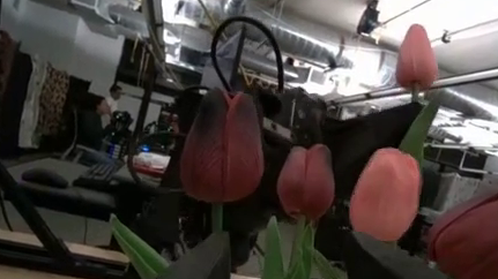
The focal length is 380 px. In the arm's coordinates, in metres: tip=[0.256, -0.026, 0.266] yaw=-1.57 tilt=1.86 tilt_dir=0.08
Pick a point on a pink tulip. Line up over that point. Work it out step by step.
Pink tulip: at (416, 59)
Where the gripper would land: below the image
Offset right in the image ≈ 0.075 m
Offset up in the image ≈ 0.170 m
Image right, in the arm's axes = (cos(yaw), sin(yaw)) = (cos(-1.57), sin(-1.57)) = (0.001, -1.000)
Image up, in the arm's axes = (-sin(yaw), cos(yaw)) = (1.000, 0.001)
Move = offset right × image right + offset up × image up = 0.075 × (0.001, -1.000) + 0.170 × (1.000, 0.001) = (0.170, -0.075) m
Target = tip + move = (0.256, -0.026) + (0.170, -0.075) = (0.426, -0.101) m
Distance to move = √(0.170² + (-0.075)²) = 0.186 m
Already lined up (within 0.02 m)? 0.186 ≥ 0.02, so no
